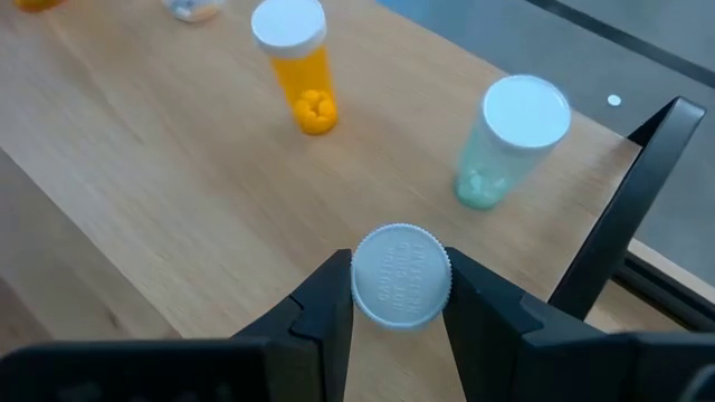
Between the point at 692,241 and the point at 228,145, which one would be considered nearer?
the point at 228,145

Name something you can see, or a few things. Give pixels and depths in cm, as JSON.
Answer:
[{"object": "white-capped bottle", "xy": [400, 275], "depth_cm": 9.2}]

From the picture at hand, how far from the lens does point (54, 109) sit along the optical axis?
196 millimetres

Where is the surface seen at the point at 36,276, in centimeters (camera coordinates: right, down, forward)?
(-28.6, 6.5, 31.3)

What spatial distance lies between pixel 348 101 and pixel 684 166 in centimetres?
151.6

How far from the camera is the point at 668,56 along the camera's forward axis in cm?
141.5

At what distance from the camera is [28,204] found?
339 millimetres

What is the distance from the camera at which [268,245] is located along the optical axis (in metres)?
0.163

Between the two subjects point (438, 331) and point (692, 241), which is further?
point (692, 241)

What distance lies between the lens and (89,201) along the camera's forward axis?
175mm

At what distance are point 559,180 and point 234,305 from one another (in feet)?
0.512

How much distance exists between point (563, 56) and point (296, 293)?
5.566 ft

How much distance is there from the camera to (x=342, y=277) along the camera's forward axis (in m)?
0.085

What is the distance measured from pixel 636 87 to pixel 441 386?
167.6cm

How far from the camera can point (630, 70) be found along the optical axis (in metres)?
1.401

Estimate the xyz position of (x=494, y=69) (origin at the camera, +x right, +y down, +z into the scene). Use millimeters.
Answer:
(70, -70, 191)

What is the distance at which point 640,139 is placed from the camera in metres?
0.167

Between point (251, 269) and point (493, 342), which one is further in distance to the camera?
point (251, 269)
